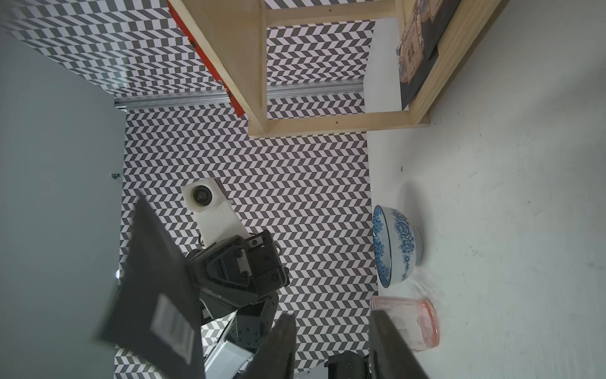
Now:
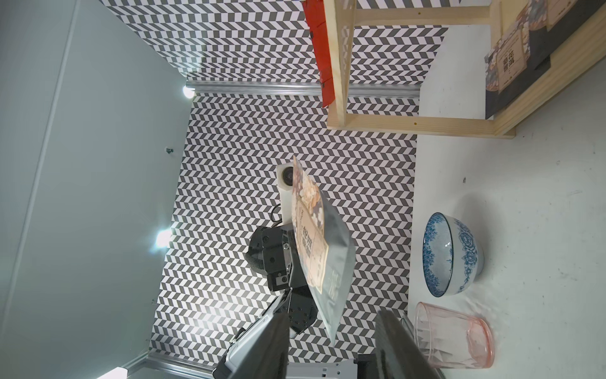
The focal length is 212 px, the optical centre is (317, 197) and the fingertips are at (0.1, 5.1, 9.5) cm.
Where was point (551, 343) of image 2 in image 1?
[474, 317]
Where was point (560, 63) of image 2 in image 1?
[443, 52]
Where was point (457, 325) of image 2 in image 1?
[407, 312]
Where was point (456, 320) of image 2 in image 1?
[404, 307]
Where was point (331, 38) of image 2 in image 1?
[207, 49]
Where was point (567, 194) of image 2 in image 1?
[468, 176]
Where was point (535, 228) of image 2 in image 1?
[452, 210]
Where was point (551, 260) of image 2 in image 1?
[465, 239]
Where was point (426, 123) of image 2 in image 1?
[348, 121]
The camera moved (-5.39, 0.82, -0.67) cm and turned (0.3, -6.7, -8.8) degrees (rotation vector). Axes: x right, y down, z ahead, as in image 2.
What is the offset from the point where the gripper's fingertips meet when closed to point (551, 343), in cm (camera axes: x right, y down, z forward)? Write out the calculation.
Match in image 1: (474, 317)
Lens distortion: small
Corrected for the turn = (474, 317) rotated by (-0.3, 6.7, 8.8) degrees = (493, 357)
Shift in x = 493 - 551 = -58 px
Pixels from centre = 493 - 317 = 176 px
Depth = (focal length * move right - pixels from centre * move ahead) / shift = (212 * (-5.39) - 176 * (-0.67)) / (-58) = (-1142.68 - (-117.92)) / (-58) = -1024.76 / (-58) = 17.7 cm
Right of the camera ~ 19.7 cm
Down from the camera ~ 11.5 cm
From the fingertips = (right, down, depth) - fingertips = (19.7, 11.5, 17.7) - (0.1, 5.1, 9.5) = (19.6, 6.4, 8.2) cm
Between the fingers? no
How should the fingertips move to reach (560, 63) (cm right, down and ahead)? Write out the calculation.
Match in image 1: (443, 52)
Lens distortion: small
Corrected for the turn = (443, 52) rotated by (-0.3, 6.7, 8.8) degrees = (502, 66)
Shift in x = 502 - 560 = -58 px
Pixels from centre = 502 - 317 = 185 px
Depth = (focal length * move right - pixels from centre * move ahead) / shift = (212 * (-5.39) - 185 * (-0.67)) / (-58) = (-1142.68 - (-123.95)) / (-58) = -1018.73 / (-58) = 17.6 cm
Right of the camera ~ 20.2 cm
Down from the camera ~ -10.6 cm
From the fingertips = (right, down, depth) - fingertips = (20.2, -10.6, 17.6) - (0.1, 5.1, 9.5) = (20.1, -15.7, 8.1) cm
Between the fingers? no
